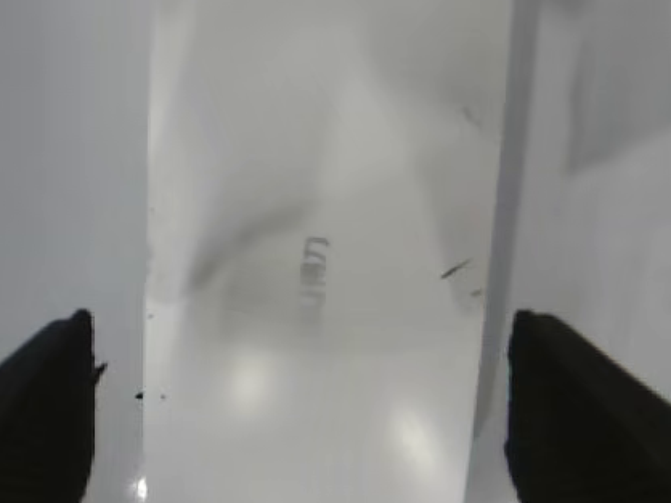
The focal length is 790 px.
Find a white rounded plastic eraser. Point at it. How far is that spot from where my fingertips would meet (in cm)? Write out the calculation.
Where the fingertips would meet: at (296, 367), depth ~ 12.1 cm
White rounded plastic eraser: at (329, 66), depth ~ 13.3 cm
Ahead = object depth - fingertip depth = 13.3 - 12.1 = 1.2 cm
Right of the fingertips ~ 0.6 cm
Down from the fingertips ~ -4.8 cm
Distance = sqrt(ahead**2 + right**2 + down**2) = sqrt(1.2**2 + 0.6**2 + (-4.8)**2) = 5.0 cm
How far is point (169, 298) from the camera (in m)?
0.142
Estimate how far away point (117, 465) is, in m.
0.195
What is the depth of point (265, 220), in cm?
13.7
